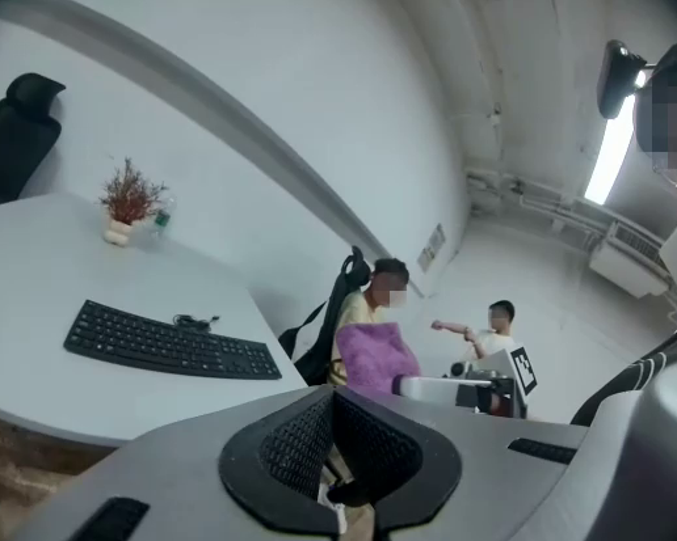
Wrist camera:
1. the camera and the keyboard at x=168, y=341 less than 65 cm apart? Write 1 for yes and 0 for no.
1
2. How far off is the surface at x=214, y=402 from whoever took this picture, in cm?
27.3 cm
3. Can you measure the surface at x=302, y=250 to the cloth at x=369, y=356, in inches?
51.8 in
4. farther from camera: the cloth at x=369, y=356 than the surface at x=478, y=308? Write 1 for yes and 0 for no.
0
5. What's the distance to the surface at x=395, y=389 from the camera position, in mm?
157 mm
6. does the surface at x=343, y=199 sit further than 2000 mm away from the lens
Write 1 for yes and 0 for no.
0
